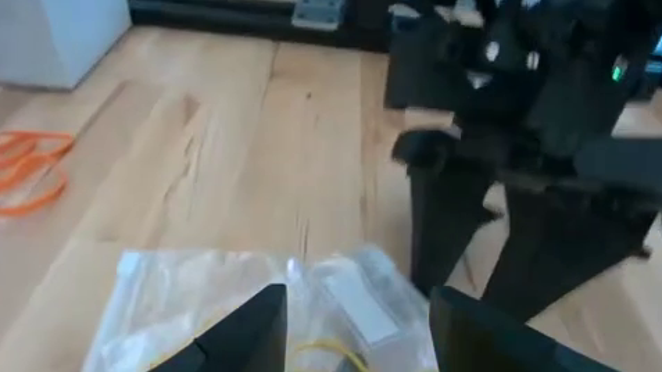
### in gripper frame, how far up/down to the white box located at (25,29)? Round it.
It's 8 cm up.

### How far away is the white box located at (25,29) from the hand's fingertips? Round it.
roughly 38 cm

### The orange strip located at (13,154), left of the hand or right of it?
The orange strip located at (13,154)? left.

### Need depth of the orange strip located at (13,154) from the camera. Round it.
31 cm from the camera.

